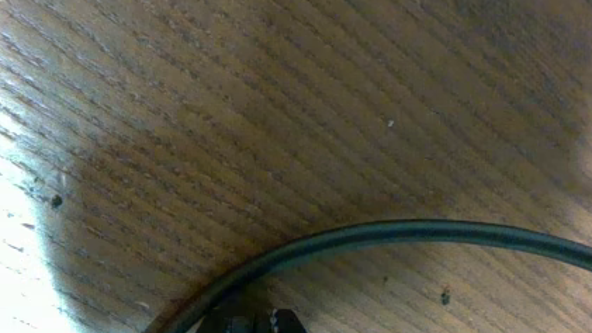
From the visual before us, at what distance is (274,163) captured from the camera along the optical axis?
90 millimetres

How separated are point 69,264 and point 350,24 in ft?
0.232

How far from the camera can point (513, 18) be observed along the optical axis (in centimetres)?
9.8

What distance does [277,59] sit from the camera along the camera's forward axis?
0.085 meters

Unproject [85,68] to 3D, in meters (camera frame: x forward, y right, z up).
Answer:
(0.076, -0.037, 0.017)

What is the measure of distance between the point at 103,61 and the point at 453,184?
7.6cm

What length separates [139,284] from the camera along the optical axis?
8.9 cm

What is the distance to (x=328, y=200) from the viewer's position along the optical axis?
9.6 cm

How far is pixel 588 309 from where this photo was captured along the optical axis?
12.6 centimetres

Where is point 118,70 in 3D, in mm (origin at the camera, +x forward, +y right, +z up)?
(78, -31, 17)

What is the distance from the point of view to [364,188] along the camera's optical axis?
9.8 cm

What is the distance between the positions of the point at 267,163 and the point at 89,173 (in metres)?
0.034

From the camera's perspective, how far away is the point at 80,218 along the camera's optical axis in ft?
0.269

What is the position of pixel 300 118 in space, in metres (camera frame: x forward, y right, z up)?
(0.089, 0.001, 0.009)

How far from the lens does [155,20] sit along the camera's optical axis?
0.254ft

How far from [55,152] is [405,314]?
0.084 meters

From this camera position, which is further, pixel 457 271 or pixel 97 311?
pixel 457 271

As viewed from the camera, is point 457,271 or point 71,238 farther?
point 457,271

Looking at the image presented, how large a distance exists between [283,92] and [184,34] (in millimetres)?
21

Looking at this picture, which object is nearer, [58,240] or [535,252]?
[58,240]

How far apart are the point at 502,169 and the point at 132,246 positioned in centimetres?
8.1
